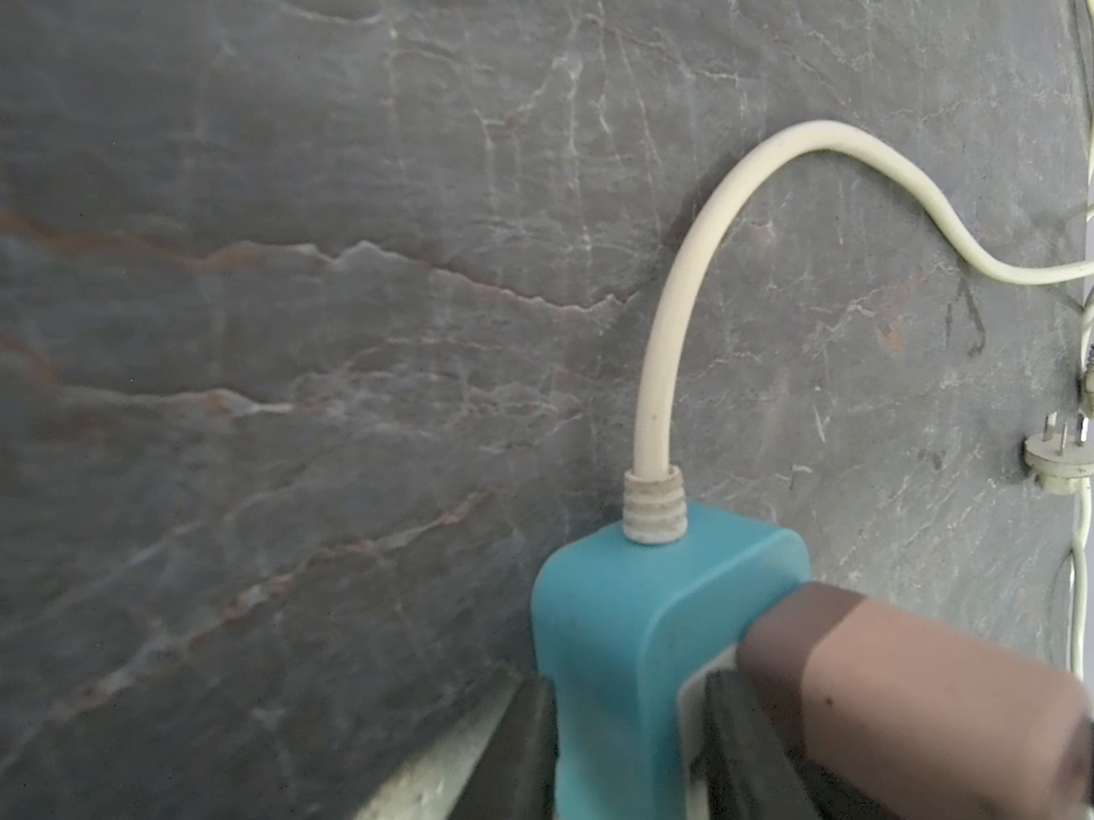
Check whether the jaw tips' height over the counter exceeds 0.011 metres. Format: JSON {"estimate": true}
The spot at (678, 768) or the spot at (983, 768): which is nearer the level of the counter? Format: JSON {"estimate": "spot at (678, 768)"}
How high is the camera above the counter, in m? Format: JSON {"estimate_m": 0.093}
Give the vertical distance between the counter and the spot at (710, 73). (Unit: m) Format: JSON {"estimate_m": 0.000}
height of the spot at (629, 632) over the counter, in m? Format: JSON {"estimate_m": 0.027}
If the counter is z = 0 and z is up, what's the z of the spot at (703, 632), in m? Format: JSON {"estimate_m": 0.031}
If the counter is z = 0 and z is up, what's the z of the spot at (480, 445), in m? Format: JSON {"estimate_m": 0.000}
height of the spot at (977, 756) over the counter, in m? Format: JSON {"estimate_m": 0.069}
